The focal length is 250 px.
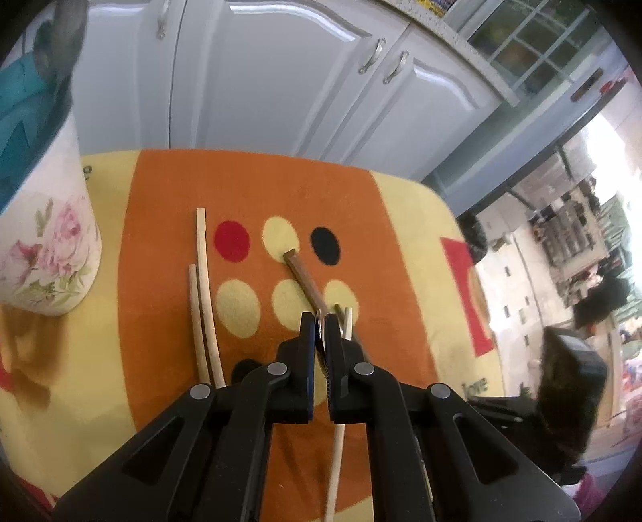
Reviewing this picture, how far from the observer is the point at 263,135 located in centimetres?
58.2

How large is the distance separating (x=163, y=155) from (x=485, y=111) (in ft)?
2.829

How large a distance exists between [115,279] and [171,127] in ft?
1.764

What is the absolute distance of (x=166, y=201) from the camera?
17.0 centimetres

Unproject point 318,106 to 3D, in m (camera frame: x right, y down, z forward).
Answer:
(0.003, -0.386, 0.524)

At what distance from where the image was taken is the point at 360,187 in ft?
0.880

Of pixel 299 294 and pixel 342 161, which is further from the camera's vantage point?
pixel 342 161

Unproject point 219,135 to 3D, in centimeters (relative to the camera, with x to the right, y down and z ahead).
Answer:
(-25.6, -32.9, 54.6)

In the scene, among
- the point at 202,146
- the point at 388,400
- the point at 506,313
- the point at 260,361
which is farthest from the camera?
the point at 506,313

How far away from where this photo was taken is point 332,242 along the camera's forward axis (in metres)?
0.219

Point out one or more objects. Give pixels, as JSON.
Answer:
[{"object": "floral container", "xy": [49, 249]}]

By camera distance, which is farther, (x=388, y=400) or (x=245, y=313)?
(x=245, y=313)

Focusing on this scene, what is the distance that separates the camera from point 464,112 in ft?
1.830

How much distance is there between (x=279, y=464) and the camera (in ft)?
0.408

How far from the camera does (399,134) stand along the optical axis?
25.40 inches

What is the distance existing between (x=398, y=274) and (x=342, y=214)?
0.081m

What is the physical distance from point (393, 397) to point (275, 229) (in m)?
0.163

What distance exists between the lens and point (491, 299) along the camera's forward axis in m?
1.260
